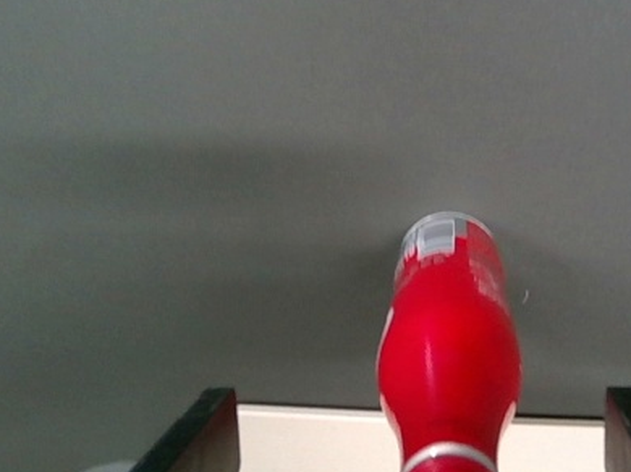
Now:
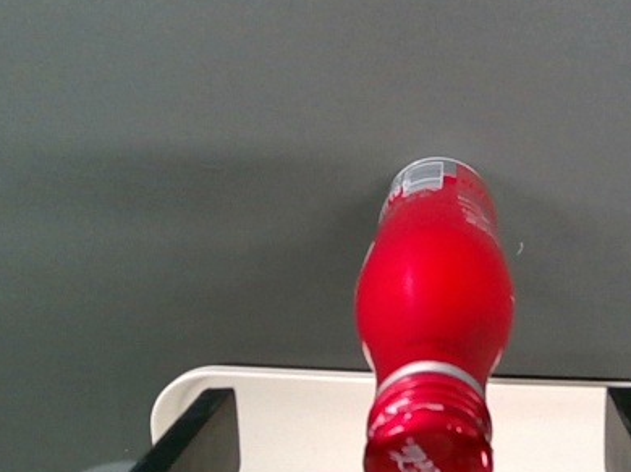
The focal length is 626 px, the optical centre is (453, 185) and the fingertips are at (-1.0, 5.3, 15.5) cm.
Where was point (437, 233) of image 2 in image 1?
[452, 305]
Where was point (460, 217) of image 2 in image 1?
[472, 287]
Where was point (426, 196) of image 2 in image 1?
[439, 262]
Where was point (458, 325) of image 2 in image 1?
[474, 405]
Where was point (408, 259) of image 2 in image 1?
[426, 333]
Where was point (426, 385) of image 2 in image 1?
[447, 469]
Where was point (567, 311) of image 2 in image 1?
[569, 355]
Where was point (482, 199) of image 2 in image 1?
[491, 259]
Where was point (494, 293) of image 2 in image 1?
[505, 367]
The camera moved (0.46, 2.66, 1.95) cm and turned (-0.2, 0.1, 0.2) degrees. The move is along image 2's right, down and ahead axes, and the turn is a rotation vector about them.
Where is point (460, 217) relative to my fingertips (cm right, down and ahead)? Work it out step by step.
In image 1: (472, 287)
Lens distortion: small
With the camera's turn undone = (472, 287) rotated by (0.2, -0.1, -0.2) degrees = (471, 285)
Parallax in y = 285 − 217 = 68 px
Pixels from centre = 285 − 185 = 100 px
Depth = (focal length × move down − pixels from centre × move ahead) / parallax = (626 × 2.66 − 100 × 1.95) / 68 = (1665.16 − 195) / 68 = 1470.16 / 68 = 21.6 cm
Right of the camera = (x − centre x) × depth / focal length = (460 − 453) × 21.6 / 626 = 0.2 cm
Down from the camera = (y − centre y) × depth / focal length = (217 − 185) × 21.6 / 626 = 1.1 cm
Offset = (right, down, depth) − fingertips = (0.2, 1.1, 21.6) − (-1.0, 5.3, 15.5) = (1.2, -4.2, 6.1) cm
Would closing now pinch that exact spot? no
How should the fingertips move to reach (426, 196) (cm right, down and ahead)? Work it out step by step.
In image 1: (439, 262)
Lens distortion: small
With the camera's turn undone = (439, 262) rotated by (0.2, -0.1, -0.2) degrees = (438, 260)
Parallax in y = 260 − 196 = 64 px
Pixels from centre = 260 − 185 = 75 px
Depth = (focal length × move down − pixels from centre × move ahead) / parallax = (626 × 2.66 − 75 × 1.95) / 64 = (1665.16 − 146.25) / 64 = 1518.91 / 64 = 23.7 cm
Right of the camera = (x − centre x) × depth / focal length = (426 − 453) × 23.7 / 626 = -1.0 cm
Down from the camera = (y − centre y) × depth / focal length = (196 − 185) × 23.7 / 626 = 0.4 cm
Offset = (right, down, depth) − fingertips = (-1.0, 0.4, 23.7) − (-1.0, 5.3, 15.5) = (0.0, -4.9, 8.2) cm
Would closing now pinch that exact spot? no
